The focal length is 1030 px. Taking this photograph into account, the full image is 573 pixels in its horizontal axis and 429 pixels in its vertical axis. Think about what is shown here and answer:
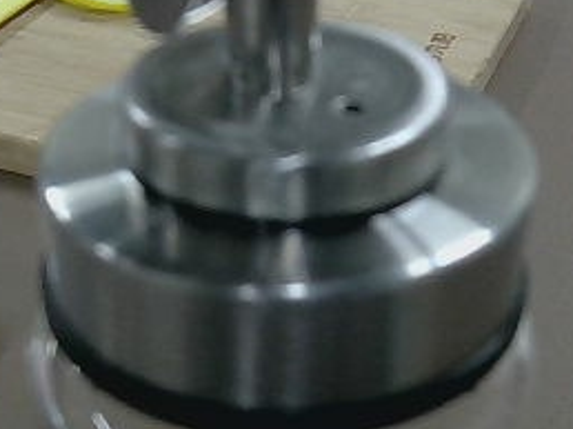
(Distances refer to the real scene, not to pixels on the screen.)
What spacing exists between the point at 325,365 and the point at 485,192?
29 millimetres

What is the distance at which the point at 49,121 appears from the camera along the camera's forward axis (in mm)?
413

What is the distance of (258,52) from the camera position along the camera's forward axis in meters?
0.105

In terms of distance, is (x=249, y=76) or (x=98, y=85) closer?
(x=249, y=76)

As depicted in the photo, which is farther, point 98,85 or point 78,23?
point 78,23

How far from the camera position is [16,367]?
0.317 meters

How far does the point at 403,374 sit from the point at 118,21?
1.330 feet

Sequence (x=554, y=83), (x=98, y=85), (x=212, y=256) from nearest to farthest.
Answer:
1. (x=212, y=256)
2. (x=98, y=85)
3. (x=554, y=83)

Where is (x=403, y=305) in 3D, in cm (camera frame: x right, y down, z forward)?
(1.2, 0.9, 10.3)

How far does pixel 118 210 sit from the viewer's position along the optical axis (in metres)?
0.104

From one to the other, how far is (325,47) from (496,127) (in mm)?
40

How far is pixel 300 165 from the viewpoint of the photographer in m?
0.100

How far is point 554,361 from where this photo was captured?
1.048 feet

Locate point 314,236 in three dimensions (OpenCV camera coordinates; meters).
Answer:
(0.003, 0.002, 0.103)

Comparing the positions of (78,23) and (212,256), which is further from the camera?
(78,23)

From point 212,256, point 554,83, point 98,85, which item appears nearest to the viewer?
point 212,256

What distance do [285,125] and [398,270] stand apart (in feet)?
0.060

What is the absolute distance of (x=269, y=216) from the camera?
0.102 metres

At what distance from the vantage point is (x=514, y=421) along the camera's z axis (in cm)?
29.7

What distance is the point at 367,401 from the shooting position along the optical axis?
0.106 meters

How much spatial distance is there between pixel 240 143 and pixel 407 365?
2.9 cm

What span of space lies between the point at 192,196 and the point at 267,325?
0.049 ft

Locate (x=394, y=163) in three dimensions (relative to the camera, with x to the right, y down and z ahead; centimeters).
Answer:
(1.1, -0.5, 10.4)
